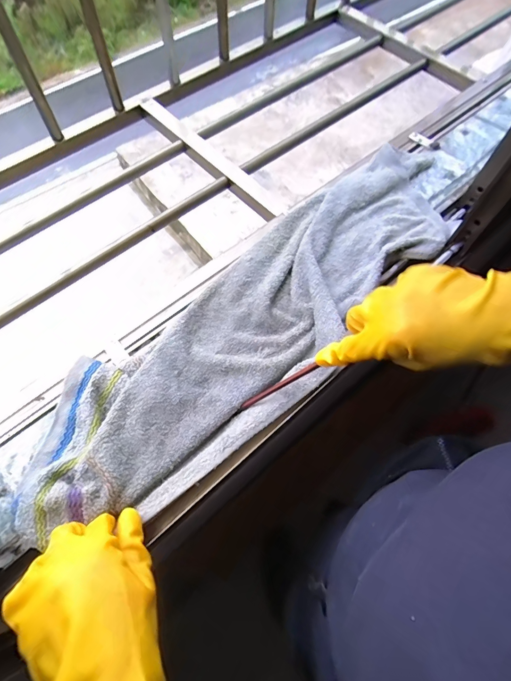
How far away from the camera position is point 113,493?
0.325 metres

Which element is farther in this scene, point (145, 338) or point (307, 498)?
point (307, 498)

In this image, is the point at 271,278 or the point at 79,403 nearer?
the point at 79,403

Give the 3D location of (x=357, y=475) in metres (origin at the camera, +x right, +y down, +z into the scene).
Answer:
(0.378, 0.503, 1.322)

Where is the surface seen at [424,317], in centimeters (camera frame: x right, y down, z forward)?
(12.0, -1.6, 25.9)

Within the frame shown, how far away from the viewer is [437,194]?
529 mm

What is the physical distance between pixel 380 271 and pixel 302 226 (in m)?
0.118

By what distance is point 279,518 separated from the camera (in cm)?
130.8

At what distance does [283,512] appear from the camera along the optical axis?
1311 millimetres

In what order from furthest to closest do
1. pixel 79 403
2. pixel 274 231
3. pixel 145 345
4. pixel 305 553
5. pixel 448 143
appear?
pixel 305 553
pixel 448 143
pixel 274 231
pixel 145 345
pixel 79 403

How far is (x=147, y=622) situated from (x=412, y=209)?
0.545 meters

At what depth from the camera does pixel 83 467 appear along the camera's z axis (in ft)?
1.080

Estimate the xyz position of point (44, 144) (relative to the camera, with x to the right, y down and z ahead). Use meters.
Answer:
(-0.337, -0.311, 0.583)

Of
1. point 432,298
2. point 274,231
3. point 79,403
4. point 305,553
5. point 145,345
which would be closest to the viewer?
point 432,298

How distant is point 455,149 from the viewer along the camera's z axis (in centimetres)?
57.0

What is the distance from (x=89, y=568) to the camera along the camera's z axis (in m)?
0.237

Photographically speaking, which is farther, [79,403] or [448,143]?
[448,143]

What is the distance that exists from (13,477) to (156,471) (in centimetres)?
14.4

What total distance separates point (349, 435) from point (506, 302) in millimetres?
1143

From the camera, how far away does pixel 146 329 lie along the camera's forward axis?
43.6 cm

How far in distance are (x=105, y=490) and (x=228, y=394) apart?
0.487ft

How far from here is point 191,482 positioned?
329 mm

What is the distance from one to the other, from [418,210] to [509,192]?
9.98 inches
